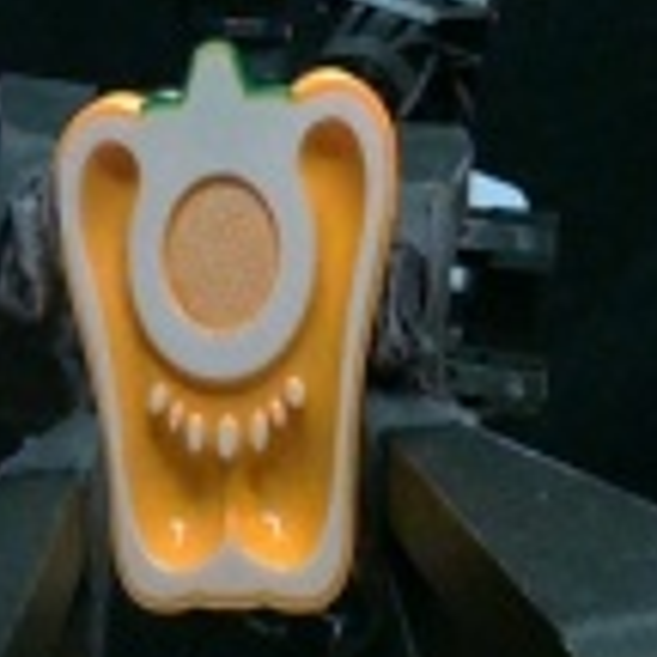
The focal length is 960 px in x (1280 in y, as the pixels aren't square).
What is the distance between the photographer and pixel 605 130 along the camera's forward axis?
2.585ft

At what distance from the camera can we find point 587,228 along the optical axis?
0.795 meters

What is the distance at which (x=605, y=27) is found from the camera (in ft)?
2.558

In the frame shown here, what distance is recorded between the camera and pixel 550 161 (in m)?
0.788

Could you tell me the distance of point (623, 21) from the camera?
78.0cm

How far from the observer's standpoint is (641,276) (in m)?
0.802

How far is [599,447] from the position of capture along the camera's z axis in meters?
0.813

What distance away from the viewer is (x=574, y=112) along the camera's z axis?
785 mm
